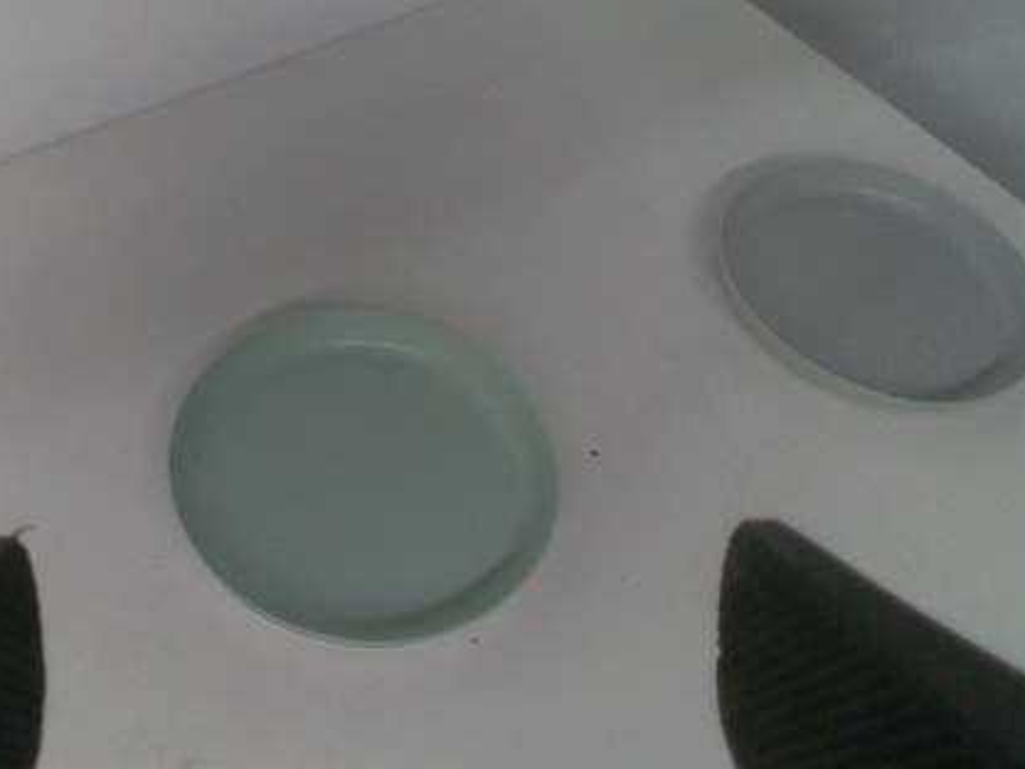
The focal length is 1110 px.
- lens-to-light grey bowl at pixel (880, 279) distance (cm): 64.4
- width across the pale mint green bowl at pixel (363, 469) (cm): 18.2
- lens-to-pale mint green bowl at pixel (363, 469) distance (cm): 54.0
